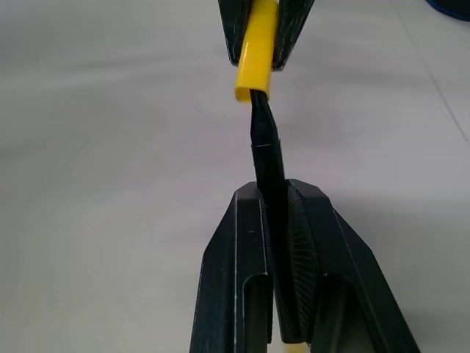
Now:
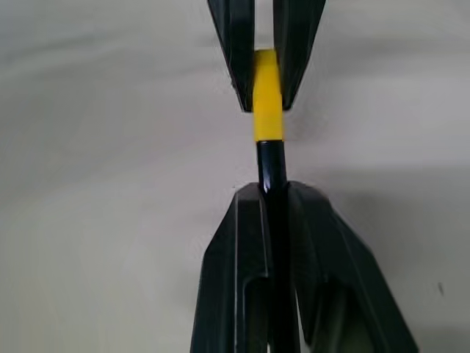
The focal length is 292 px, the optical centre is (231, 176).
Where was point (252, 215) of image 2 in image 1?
on the gripper
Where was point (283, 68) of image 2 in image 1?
moved
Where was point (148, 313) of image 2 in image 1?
[143, 277]
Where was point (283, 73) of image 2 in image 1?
moved
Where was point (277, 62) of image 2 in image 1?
moved
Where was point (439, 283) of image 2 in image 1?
hidden
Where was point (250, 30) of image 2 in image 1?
moved
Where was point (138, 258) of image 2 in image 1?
[137, 234]
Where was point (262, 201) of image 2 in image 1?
on the gripper
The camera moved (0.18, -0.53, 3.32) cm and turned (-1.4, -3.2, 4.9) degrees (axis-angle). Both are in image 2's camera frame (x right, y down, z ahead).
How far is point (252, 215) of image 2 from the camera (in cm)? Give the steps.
Match in image 1: it moves with the camera, so can't triangulate
Depth ≈ 7.4 cm
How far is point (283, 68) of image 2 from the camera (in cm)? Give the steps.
Match in image 1: it moved, so can't triangulate
Depth ≈ 9.5 cm
